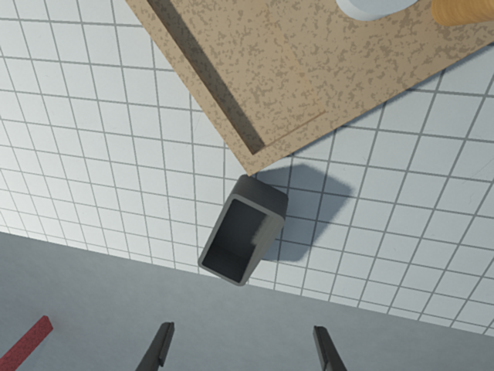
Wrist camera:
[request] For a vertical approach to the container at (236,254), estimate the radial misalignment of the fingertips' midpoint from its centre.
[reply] 27 mm
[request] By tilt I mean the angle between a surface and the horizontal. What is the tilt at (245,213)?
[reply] 0°
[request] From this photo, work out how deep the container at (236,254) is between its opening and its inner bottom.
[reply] 28 mm
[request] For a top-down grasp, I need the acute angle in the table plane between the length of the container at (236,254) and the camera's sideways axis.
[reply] 66°
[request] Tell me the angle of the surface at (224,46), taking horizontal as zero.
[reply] 0°
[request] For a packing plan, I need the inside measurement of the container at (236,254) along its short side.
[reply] 35 mm
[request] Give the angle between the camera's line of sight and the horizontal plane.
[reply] 60°
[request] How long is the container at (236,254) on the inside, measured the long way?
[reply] 71 mm
